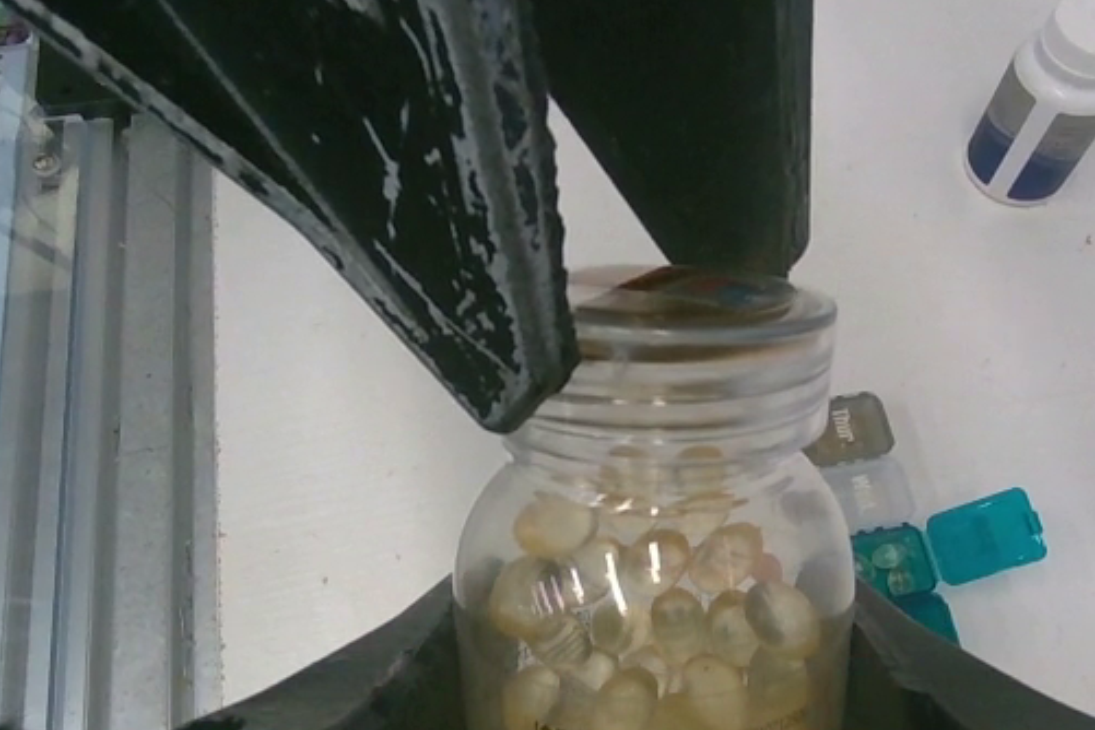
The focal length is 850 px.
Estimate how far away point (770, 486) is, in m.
0.09
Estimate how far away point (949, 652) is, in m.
0.10
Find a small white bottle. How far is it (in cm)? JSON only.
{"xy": [1063, 88], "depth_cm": 35.8}
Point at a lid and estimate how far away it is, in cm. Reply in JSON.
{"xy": [984, 536], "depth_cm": 31.6}
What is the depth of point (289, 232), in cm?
39.0
